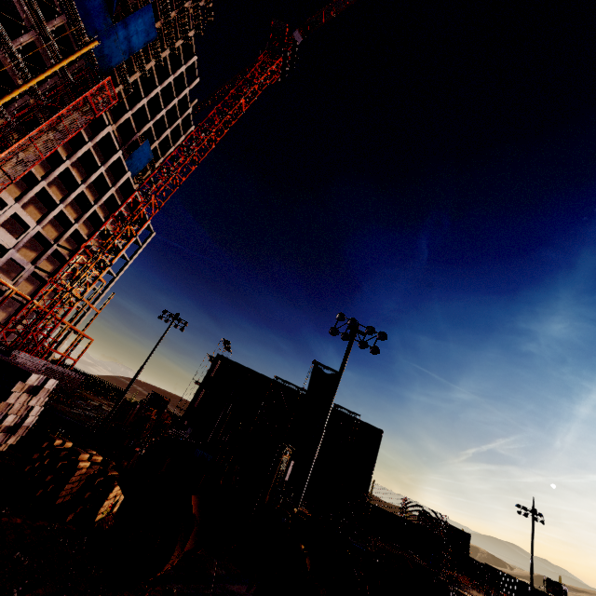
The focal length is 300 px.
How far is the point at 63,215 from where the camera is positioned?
41.4 metres

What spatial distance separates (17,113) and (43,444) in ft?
132

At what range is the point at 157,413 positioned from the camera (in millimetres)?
33906

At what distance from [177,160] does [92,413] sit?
5517 centimetres

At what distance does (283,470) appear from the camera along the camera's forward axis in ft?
33.6

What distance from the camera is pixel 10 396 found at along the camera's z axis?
34.3ft

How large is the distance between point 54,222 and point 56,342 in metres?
19.5

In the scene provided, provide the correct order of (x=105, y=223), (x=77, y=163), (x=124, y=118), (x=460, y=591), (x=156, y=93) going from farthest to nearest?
1. (x=156, y=93)
2. (x=124, y=118)
3. (x=77, y=163)
4. (x=105, y=223)
5. (x=460, y=591)

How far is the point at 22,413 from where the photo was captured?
461 inches

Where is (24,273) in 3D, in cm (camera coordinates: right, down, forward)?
(-3525, -318, 3844)

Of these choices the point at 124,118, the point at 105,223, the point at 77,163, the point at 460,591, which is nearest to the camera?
the point at 460,591

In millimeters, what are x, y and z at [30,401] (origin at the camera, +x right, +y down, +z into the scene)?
(-10402, 4034, 11578)

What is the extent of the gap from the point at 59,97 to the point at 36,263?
20.4 metres

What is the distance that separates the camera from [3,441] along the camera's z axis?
445 inches

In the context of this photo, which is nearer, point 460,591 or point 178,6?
point 460,591

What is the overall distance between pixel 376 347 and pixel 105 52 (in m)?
50.0

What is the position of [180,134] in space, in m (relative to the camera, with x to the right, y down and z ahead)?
(-25.30, -35.10, 64.00)

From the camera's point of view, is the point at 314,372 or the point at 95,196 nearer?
the point at 314,372

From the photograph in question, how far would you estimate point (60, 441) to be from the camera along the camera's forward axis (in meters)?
11.2

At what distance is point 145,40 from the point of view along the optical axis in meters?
43.0

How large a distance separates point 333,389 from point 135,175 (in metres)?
55.6

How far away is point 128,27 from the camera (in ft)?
130

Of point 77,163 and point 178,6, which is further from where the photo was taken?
point 178,6
